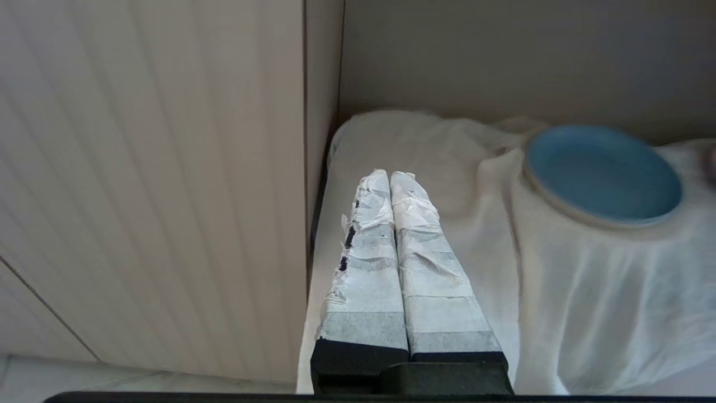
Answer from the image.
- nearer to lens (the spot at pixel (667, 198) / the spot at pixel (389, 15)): The spot at pixel (667, 198)
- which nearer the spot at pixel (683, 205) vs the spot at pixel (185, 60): The spot at pixel (185, 60)
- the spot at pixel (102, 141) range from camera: 31.5 cm
